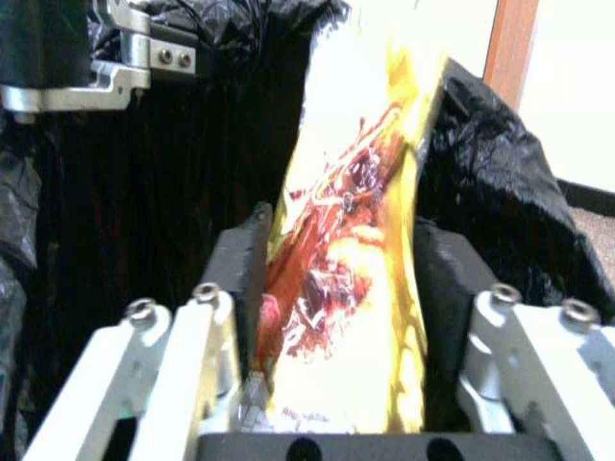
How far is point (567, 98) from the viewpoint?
2.485 feet

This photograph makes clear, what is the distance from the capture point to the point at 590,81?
0.73 meters

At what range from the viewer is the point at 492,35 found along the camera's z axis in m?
0.50

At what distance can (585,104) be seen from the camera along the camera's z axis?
741 mm

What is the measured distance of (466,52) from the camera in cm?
52.4

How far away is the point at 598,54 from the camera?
706 millimetres

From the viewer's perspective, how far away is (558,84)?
761 millimetres

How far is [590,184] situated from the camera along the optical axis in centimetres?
77.9
